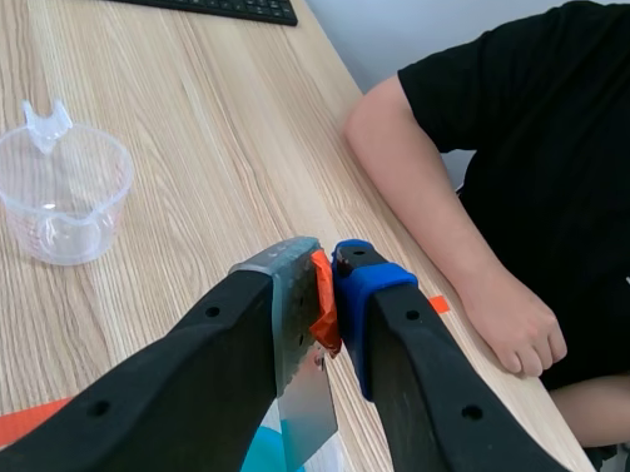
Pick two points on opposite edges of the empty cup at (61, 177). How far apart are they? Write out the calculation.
True span ≈ 10.7 cm
Endpoints: (20, 246), (92, 128)
Apparent span = √((92 − 20)² + (246 − 128)²) = 138 px
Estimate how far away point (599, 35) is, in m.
0.52
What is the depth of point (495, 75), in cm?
56.1
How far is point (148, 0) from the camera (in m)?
0.63
